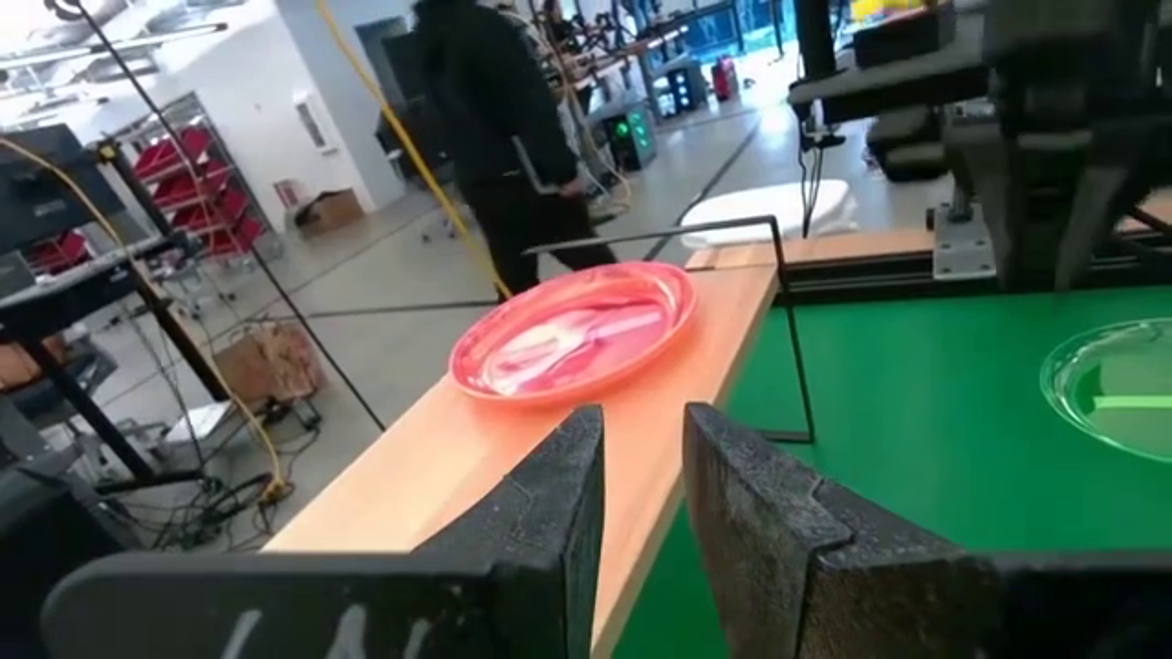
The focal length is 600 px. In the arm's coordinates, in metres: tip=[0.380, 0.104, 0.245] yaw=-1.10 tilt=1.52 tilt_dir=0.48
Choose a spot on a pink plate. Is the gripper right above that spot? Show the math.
Pink plate: at (577, 334)
Where the gripper would land: below the image
Error right in the image ~ -0.042 m
Error up in the image ~ 0.242 m
Image right, in the arm's axes = (cos(yaw), sin(yaw)) = (cos(-1.10), sin(-1.10)) = (0.454, -0.891)
Image up, in the arm's axes = (-sin(yaw), cos(yaw)) = (0.891, 0.454)
Move = error right * image right + error up * image up = -0.042 * (0.454, -0.891) + 0.242 * (0.891, 0.454) = (0.197, 0.147) m
Target = tip + move = (0.380, 0.104) + (0.197, 0.147) = (0.577, 0.251) m
Distance to move = sqrt(0.197**2 + 0.147**2) = 0.246 m
Lined up (within 0.02 m)? 0.246 >= 0.02, so no
